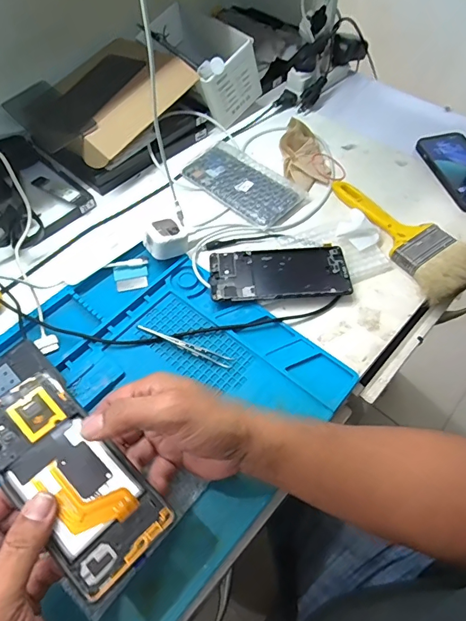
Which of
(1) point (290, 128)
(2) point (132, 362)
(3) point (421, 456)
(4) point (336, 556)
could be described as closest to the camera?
(3) point (421, 456)

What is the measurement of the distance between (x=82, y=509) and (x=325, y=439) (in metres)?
0.182

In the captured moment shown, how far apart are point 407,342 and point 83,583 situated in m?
0.379

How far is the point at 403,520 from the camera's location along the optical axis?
12.93 inches

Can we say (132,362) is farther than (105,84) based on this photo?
No

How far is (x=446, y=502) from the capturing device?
32.1 centimetres

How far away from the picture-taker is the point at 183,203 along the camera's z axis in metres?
0.589

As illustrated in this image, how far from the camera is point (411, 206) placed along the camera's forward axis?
565 millimetres

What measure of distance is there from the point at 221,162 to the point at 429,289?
1.092 ft

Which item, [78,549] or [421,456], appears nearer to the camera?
[78,549]

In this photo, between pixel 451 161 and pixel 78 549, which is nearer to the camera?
pixel 78 549

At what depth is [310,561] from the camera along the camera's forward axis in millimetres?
509

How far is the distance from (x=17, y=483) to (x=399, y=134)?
77.5 centimetres

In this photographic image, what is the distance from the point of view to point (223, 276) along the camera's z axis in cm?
49.0

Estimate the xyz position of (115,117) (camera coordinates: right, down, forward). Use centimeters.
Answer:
(-15.1, -25.0, 54.2)

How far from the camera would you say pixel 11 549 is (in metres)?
0.259

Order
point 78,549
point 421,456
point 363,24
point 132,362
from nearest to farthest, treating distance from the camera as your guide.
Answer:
1. point 78,549
2. point 421,456
3. point 132,362
4. point 363,24

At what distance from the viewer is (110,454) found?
0.317m

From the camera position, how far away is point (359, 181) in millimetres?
594

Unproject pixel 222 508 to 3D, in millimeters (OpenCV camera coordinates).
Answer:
(-9, 172, 365)

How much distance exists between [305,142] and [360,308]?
292mm

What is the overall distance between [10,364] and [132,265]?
17.2 cm

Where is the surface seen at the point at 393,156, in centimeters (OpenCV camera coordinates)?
(24.2, -23.3, 63.4)
